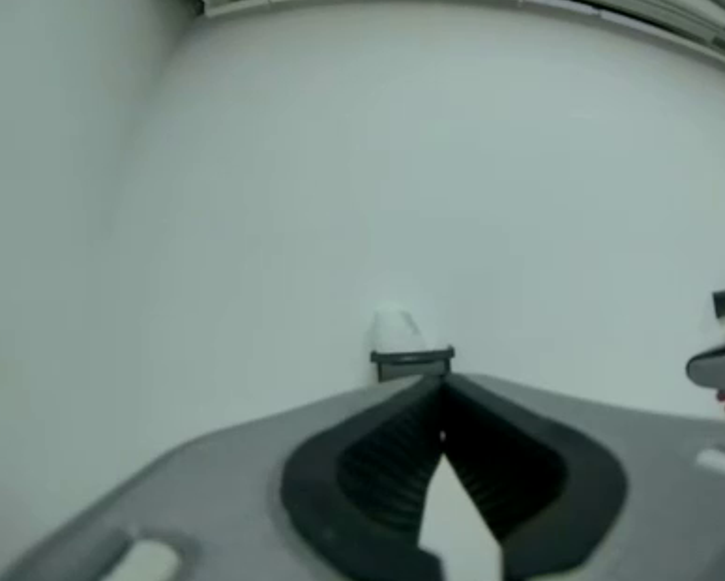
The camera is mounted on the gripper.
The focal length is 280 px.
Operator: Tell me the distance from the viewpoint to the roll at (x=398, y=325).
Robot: 73.7 centimetres
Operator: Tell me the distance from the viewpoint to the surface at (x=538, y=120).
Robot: 77.7 centimetres
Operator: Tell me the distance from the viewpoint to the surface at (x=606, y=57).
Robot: 75.7 centimetres
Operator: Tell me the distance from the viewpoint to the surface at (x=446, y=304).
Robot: 75.0 centimetres
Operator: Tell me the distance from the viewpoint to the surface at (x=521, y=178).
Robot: 76.1 centimetres
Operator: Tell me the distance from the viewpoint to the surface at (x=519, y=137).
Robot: 77.9 centimetres
